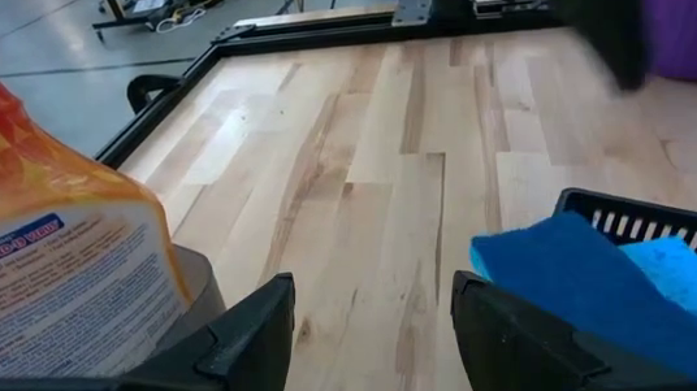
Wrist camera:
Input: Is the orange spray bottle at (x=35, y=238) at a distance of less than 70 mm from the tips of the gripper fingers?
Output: no
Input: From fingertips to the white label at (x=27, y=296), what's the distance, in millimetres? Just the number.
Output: 139
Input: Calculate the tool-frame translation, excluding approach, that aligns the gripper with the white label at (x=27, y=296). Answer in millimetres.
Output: left: 129 / down: 29
